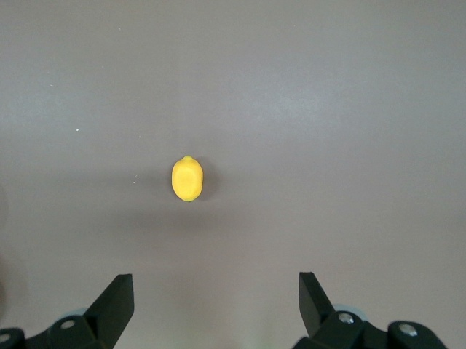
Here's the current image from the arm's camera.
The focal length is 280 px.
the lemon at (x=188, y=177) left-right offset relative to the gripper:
left: 0.075 metres
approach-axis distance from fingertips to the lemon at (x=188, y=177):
0.381 metres
